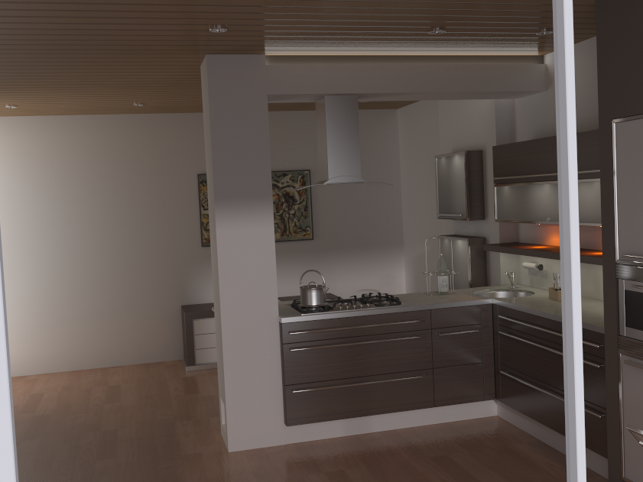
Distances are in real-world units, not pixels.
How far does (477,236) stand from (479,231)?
5 centimetres

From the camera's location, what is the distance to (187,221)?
738 cm

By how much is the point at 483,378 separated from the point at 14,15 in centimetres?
388

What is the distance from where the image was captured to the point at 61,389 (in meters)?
6.40

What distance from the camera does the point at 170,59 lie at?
455 cm

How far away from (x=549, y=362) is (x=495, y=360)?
69 centimetres

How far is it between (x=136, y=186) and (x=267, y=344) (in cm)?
327

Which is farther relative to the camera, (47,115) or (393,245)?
(393,245)

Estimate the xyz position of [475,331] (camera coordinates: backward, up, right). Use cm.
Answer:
(-498, -65, 111)

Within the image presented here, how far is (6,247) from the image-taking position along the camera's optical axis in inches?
271

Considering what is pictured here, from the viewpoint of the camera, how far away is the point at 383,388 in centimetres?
485

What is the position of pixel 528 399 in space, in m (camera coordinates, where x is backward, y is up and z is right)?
(-4.66, -1.07, 1.40)

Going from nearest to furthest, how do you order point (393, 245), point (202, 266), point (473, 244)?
1. point (473, 244)
2. point (202, 266)
3. point (393, 245)

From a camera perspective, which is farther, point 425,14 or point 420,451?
point 420,451

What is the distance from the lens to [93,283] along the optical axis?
7147 millimetres

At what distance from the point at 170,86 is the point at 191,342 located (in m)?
2.68

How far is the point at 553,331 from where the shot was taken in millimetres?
4330

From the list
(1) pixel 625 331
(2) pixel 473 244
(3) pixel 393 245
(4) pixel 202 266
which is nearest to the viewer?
(1) pixel 625 331

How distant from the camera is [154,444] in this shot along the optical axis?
15.9 feet

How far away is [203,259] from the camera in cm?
745

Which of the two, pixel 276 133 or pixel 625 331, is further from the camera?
pixel 276 133

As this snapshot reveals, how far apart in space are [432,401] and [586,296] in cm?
132

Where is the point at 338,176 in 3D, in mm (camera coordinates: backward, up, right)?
(-4825, 457, 118)
